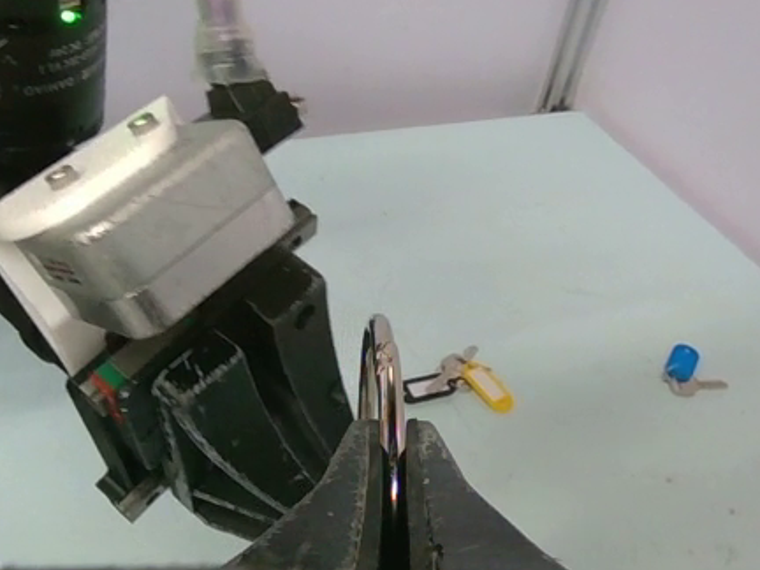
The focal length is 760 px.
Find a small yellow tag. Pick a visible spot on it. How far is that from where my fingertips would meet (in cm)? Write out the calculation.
Where the fingertips would meet: pixel (397, 436), depth ≈ 14.9 cm
Small yellow tag: pixel (479, 377), depth ≈ 57.2 cm
Ahead = object depth - fingertip depth = 57.2 - 14.9 = 42.3 cm
Right of the fingertips ≈ 6.0 cm
Down from the fingertips ≈ 0.4 cm
Distance = sqrt(ahead^2 + right^2 + down^2) = sqrt(42.3^2 + 6.0^2 + 0.4^2) = 42.7 cm
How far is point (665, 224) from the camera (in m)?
0.780
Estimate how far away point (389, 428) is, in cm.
13.1
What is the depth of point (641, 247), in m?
0.742
